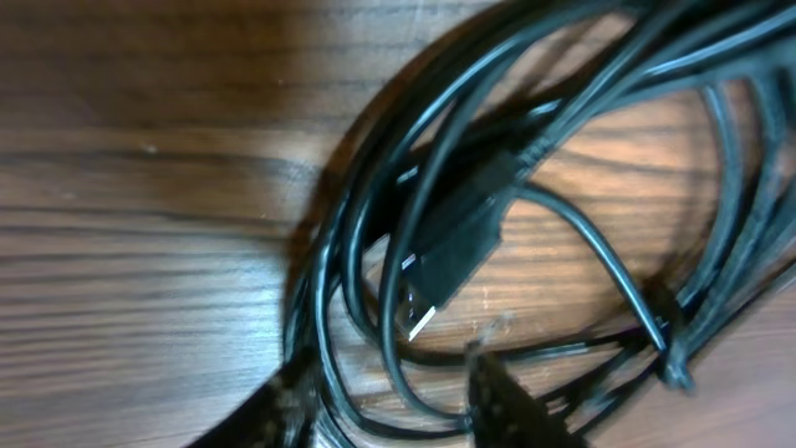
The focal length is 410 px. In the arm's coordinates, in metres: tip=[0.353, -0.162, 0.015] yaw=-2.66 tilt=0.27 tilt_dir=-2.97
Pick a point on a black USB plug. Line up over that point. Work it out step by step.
Black USB plug: at (454, 250)
Going straight down, the gripper lands at: (382, 326)
Gap right in the image ≈ 0.019 m
Gap up in the image ≈ 0.022 m
Image right, in the arm's axes = (cos(yaw), sin(yaw)) = (cos(-2.66), sin(-2.66)) = (-0.886, -0.463)
Image up, in the arm's axes = (-sin(yaw), cos(yaw)) = (0.463, -0.886)
Move = gap right * image right + gap up * image up = 0.019 * (-0.886, -0.463) + 0.022 * (0.463, -0.886) = (-0.007, -0.028) m
Target = tip + move = (0.353, -0.162) + (-0.007, -0.028) = (0.346, -0.190) m
Length of the move = sqrt((-0.007)^2 + (-0.028)^2) = 0.029 m
Lined up before moving (within 0.02 m)? 0.029 >= 0.02, so no
